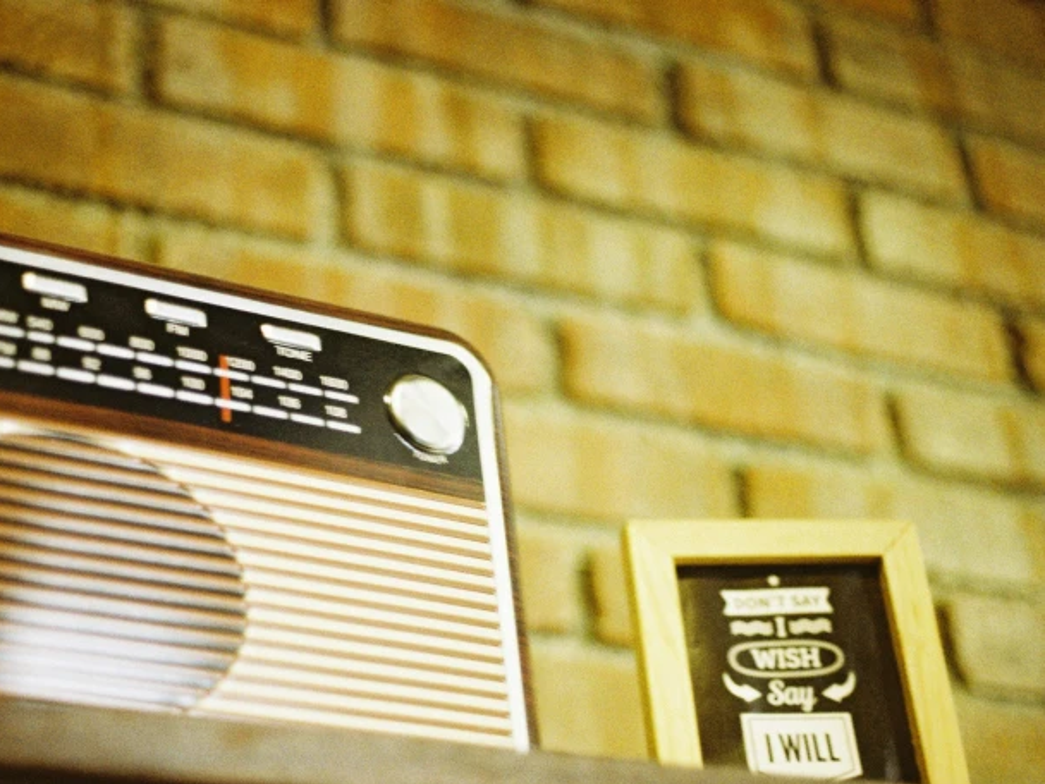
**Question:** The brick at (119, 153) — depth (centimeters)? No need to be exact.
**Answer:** 105

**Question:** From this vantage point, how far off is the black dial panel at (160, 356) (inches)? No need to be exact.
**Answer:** 30

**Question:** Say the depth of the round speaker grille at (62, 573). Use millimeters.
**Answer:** 698

